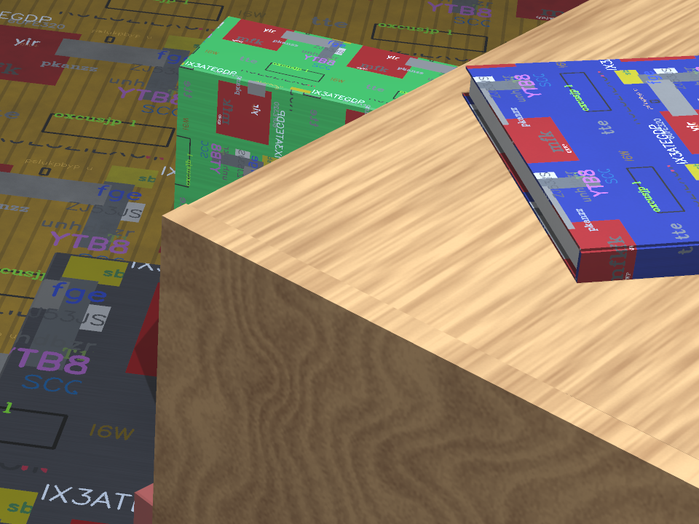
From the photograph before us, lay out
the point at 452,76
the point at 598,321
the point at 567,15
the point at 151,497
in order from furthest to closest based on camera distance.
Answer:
the point at 151,497
the point at 567,15
the point at 452,76
the point at 598,321

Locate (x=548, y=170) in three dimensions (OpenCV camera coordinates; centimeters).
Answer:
(6.7, -3.1, 71.5)

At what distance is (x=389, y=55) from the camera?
105.4 centimetres

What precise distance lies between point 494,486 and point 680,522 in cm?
6.5

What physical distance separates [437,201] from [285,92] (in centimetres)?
31.1

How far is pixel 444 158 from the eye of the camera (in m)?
0.742

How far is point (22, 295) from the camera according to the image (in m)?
2.384

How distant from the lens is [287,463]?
2.297ft

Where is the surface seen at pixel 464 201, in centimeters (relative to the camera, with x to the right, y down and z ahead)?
(3.9, -2.1, 71.8)

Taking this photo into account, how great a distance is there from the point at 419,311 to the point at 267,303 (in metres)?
0.051

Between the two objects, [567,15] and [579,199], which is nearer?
[579,199]

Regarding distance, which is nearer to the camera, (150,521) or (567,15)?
(567,15)

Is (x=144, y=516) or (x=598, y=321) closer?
(x=598, y=321)

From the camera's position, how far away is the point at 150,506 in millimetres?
1003

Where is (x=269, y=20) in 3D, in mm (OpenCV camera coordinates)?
(-115, -346, 3042)

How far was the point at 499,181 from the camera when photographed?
73.1 centimetres

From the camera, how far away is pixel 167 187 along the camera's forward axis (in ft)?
8.578

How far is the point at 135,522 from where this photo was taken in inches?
40.07

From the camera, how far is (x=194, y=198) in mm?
1063

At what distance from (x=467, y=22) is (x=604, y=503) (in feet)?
8.219

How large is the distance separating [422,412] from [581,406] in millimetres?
55

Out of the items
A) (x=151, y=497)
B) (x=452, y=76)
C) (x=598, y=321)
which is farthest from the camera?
(x=151, y=497)

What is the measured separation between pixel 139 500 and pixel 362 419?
361 millimetres
